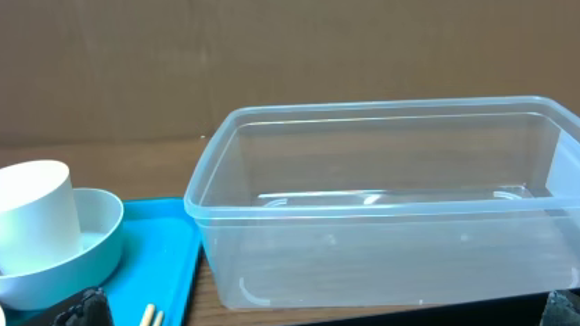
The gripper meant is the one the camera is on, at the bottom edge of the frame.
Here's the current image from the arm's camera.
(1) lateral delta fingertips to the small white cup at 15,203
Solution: For the small white cup at 15,203: 24.1 cm to the left.
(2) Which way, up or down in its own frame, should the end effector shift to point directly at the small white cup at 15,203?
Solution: To aim directly at the small white cup at 15,203, the end effector must shift, in its own frame, down.
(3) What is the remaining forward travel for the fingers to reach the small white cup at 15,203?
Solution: Around 22.3 cm forward.
